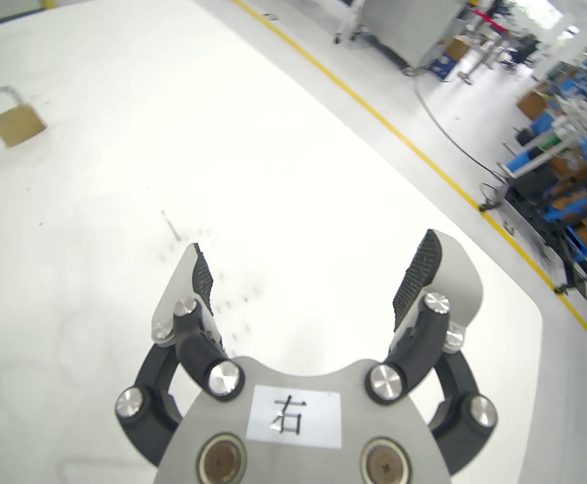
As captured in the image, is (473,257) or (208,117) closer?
(208,117)

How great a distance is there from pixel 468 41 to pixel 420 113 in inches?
63.25

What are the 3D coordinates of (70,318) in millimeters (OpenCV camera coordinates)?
(-194, 79, 171)

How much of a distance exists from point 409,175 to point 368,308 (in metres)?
1.600

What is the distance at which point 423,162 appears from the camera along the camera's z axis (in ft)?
5.630

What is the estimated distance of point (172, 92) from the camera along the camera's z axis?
306 millimetres

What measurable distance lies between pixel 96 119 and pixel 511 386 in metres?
0.664

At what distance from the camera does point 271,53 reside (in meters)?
1.711

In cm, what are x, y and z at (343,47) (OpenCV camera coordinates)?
(51.0, -185.8, 217.2)

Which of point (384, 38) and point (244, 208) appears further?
point (384, 38)

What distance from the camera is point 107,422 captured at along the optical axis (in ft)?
0.492

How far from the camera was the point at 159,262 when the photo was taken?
0.210 m

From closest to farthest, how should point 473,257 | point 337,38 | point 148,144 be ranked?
point 148,144
point 473,257
point 337,38

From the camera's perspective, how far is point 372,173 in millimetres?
365

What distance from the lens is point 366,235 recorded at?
30.6 centimetres

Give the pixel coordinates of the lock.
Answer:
[19,123]

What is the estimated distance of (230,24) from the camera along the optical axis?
5.663 ft

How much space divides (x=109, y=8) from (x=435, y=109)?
2767 millimetres
